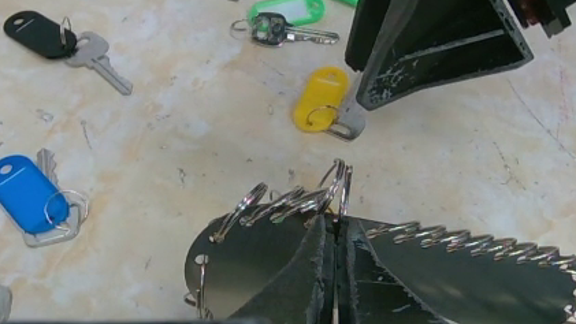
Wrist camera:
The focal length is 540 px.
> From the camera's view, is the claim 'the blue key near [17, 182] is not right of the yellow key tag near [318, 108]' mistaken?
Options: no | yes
no
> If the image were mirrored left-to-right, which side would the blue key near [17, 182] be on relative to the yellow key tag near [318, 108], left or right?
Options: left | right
right
